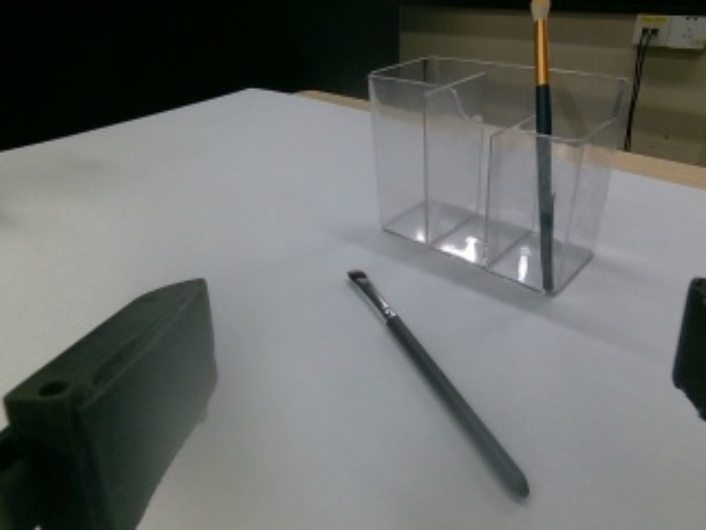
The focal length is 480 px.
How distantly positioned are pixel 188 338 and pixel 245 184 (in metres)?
0.351

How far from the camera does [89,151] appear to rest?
1.718ft

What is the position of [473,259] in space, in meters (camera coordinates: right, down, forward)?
(0.070, -0.003, 0.273)

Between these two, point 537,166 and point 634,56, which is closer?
point 537,166

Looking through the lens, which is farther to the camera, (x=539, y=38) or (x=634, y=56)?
(x=634, y=56)

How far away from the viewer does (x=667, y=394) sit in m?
0.185

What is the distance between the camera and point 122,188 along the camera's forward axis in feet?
1.410

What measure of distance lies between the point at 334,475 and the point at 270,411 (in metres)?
0.043

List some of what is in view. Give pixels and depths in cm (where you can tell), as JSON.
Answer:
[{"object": "clear plastic holder", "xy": [488, 168]}, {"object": "thin dark brush", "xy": [437, 378], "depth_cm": 20.0}]

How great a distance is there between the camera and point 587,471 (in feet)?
0.535

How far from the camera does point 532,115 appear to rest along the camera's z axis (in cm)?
24.7

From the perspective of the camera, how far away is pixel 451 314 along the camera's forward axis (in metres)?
0.243

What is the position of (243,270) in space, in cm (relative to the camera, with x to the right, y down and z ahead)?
(-6.6, 0.3, 30.0)

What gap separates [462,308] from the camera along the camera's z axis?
0.246 metres

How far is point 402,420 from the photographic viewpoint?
0.192m

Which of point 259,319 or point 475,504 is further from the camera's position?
point 259,319

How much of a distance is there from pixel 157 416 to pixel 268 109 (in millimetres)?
579
